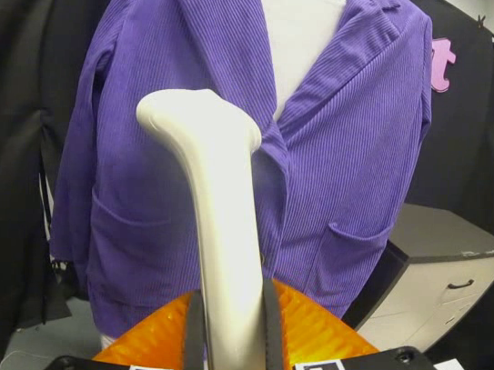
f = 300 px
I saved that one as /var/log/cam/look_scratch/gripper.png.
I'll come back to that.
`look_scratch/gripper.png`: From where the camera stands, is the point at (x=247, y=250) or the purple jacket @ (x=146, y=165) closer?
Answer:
The point at (x=247, y=250)
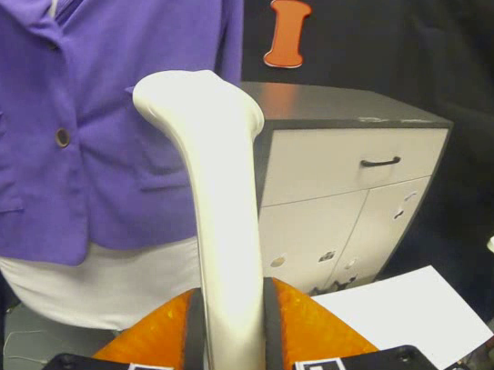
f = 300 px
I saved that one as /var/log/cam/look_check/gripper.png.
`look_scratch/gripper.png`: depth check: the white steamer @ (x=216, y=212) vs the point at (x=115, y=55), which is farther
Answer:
The point at (x=115, y=55)
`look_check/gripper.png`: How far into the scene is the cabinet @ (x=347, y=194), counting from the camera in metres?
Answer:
0.574 m
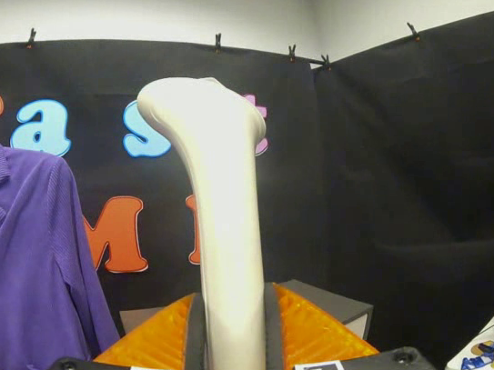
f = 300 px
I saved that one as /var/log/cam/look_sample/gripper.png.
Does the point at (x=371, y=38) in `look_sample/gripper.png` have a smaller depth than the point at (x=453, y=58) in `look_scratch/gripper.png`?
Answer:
No
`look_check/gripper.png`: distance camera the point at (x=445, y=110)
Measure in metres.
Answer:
1.094 m
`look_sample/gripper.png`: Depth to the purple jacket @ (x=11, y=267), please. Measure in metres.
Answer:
0.299 m
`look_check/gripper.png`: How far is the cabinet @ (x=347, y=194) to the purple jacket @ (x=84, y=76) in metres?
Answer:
0.512 m
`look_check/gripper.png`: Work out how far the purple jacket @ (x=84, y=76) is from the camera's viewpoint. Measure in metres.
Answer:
0.274 m
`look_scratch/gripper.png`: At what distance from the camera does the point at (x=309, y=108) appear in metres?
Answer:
0.292 m
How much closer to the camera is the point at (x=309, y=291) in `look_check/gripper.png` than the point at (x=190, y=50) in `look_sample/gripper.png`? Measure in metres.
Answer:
0.419 m
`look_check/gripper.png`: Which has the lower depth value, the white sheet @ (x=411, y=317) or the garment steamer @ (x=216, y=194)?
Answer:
The garment steamer
